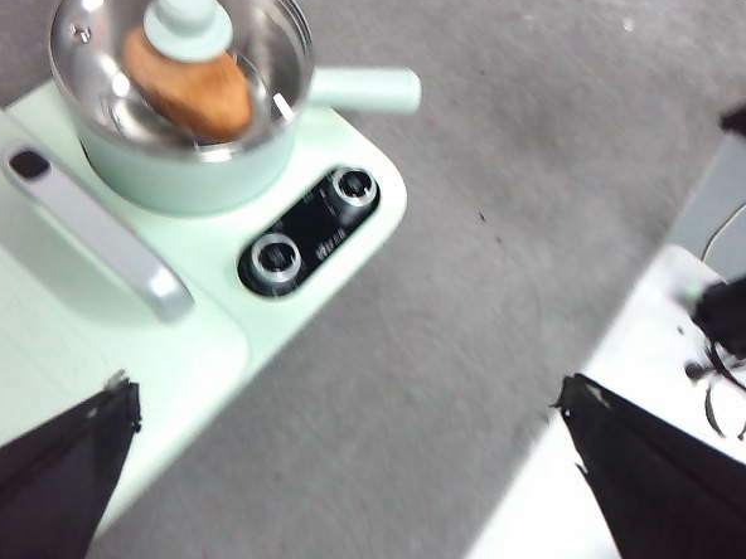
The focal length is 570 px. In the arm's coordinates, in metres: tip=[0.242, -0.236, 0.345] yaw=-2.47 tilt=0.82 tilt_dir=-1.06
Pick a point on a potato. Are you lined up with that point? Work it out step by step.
Potato: pixel (189, 84)
Going straight down, the gripper lands at: (280, 490)
Offset right in the picture ≈ -0.074 m
Offset up in the picture ≈ 0.216 m
Picture right, in the arm's axes = (cos(yaw), sin(yaw)) = (cos(-2.47), sin(-2.47)) = (-0.783, -0.622)
Picture up, in the arm's axes = (-sin(yaw), cos(yaw)) = (0.622, -0.783)
Move = offset right * picture right + offset up * picture up = -0.074 * (-0.783, -0.622) + 0.216 * (0.622, -0.783) = (0.192, -0.123) m
New position = tip + move = (0.242, -0.236) + (0.192, -0.123) = (0.434, -0.359) m
Length of the move = sqrt(0.192^2 + (-0.123)^2) = 0.228 m
Lined up (within 0.02 m)? 0.228 >= 0.02, so no
